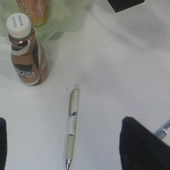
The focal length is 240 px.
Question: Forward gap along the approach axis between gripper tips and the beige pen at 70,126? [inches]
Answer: 9.7 inches

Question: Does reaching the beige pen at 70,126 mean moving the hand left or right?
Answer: Right

